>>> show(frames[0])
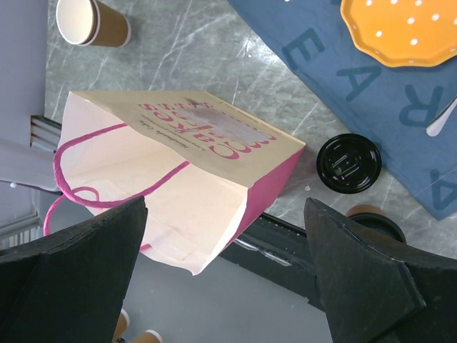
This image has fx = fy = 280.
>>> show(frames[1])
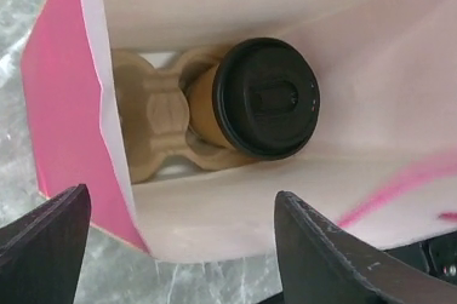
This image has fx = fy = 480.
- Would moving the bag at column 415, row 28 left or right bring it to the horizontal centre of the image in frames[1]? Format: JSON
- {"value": "left"}
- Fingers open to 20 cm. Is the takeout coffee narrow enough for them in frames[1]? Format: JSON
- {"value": true}
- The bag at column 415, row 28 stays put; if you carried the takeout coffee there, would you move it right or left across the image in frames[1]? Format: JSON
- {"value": "right"}
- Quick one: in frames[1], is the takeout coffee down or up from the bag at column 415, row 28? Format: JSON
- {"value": "down"}
